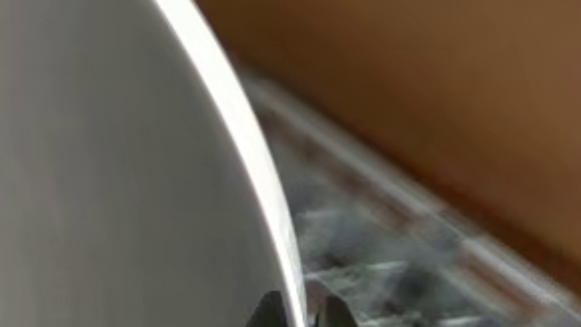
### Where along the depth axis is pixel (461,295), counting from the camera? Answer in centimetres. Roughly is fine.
approximately 45 cm

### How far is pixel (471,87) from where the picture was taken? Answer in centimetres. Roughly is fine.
approximately 49 cm

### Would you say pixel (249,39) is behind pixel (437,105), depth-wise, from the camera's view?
yep

